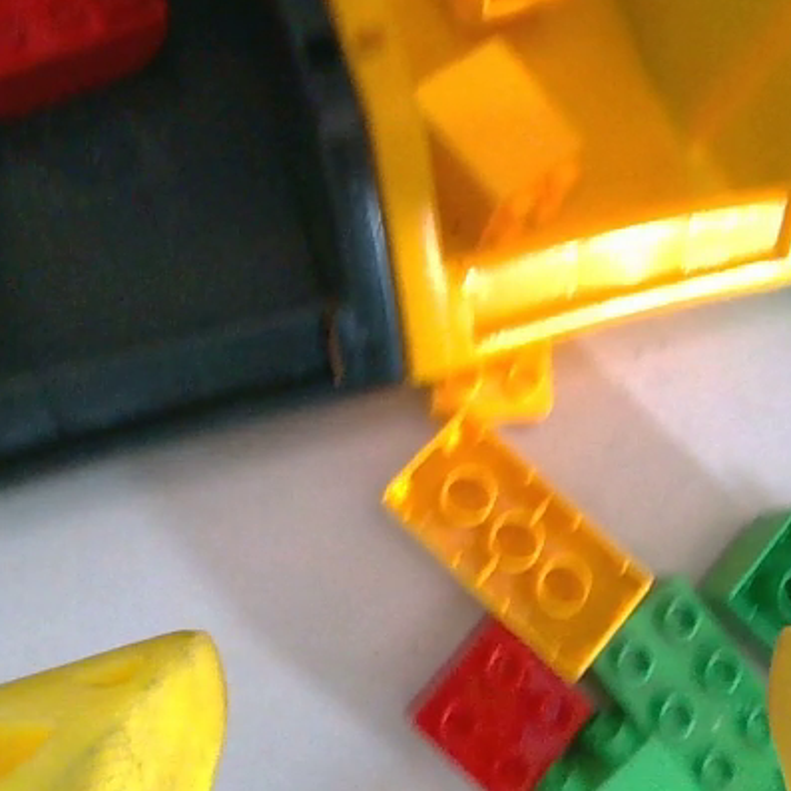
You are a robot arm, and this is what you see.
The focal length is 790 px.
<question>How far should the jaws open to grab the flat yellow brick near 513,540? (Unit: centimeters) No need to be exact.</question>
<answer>3 centimeters</answer>
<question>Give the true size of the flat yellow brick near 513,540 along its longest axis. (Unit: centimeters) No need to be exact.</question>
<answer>6 centimeters</answer>
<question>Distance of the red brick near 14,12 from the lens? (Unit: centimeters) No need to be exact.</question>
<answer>20 centimeters</answer>
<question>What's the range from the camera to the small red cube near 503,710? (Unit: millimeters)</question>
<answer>181 millimeters</answer>
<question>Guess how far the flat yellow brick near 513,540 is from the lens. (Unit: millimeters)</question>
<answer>193 millimeters</answer>
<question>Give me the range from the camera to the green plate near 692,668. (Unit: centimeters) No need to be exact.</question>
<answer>19 centimeters</answer>
